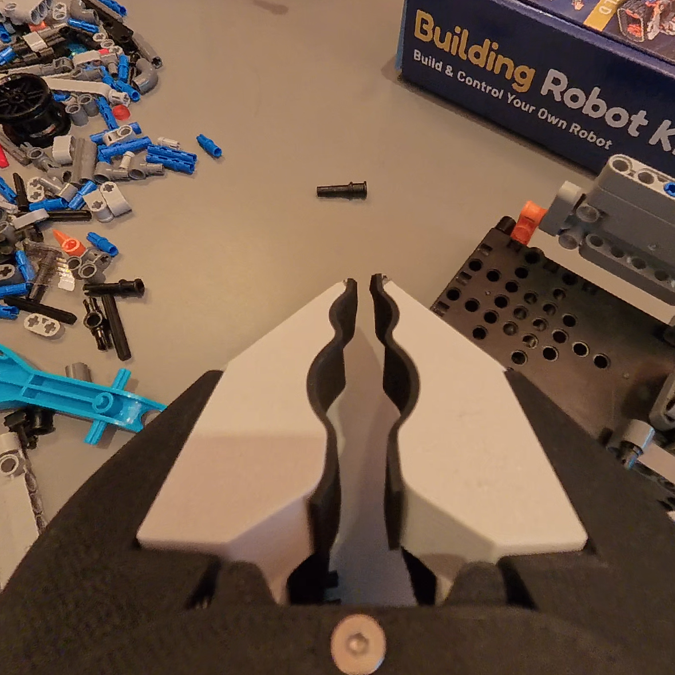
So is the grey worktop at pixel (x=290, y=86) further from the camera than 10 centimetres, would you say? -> yep
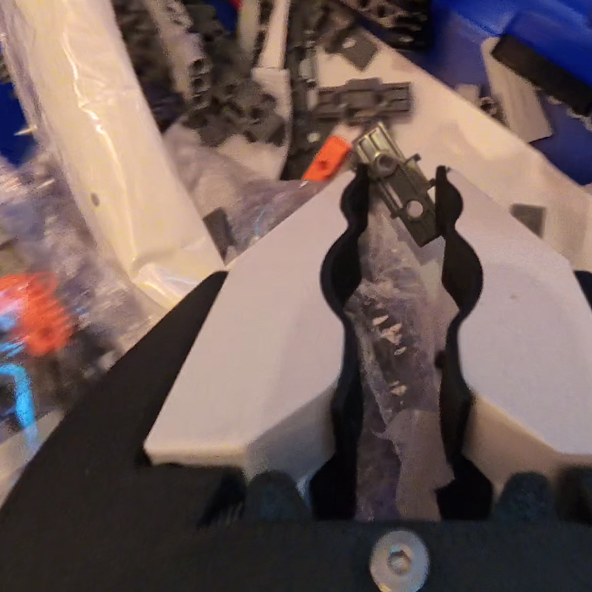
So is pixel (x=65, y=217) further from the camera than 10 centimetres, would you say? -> yep
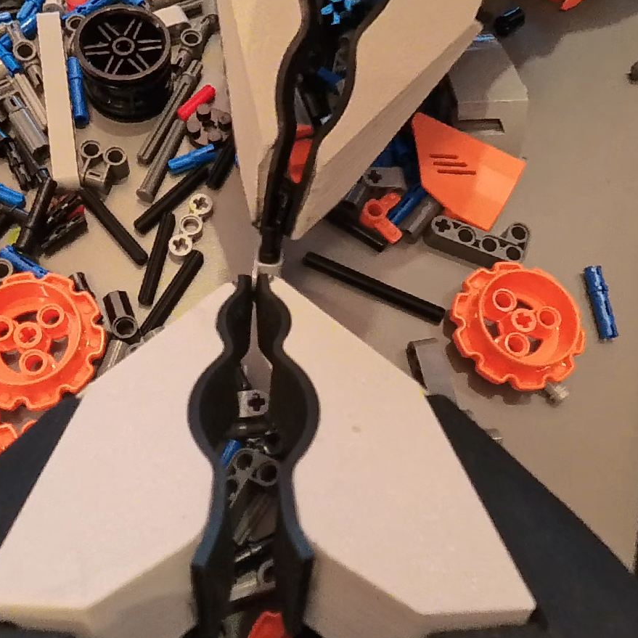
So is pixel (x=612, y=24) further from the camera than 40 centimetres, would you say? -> nope
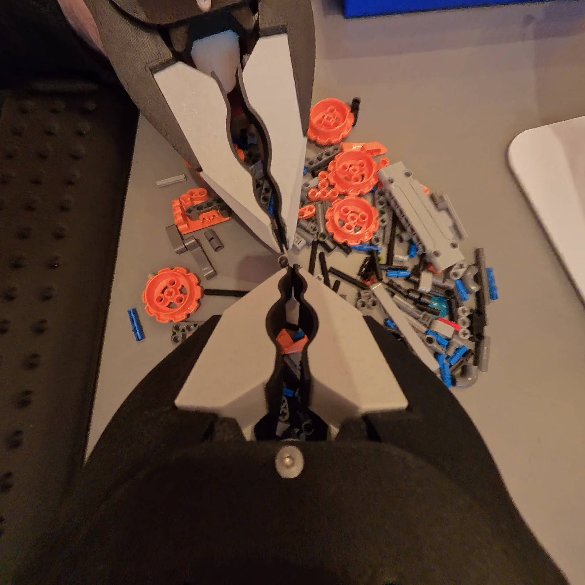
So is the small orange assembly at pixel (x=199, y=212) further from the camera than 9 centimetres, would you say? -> yep
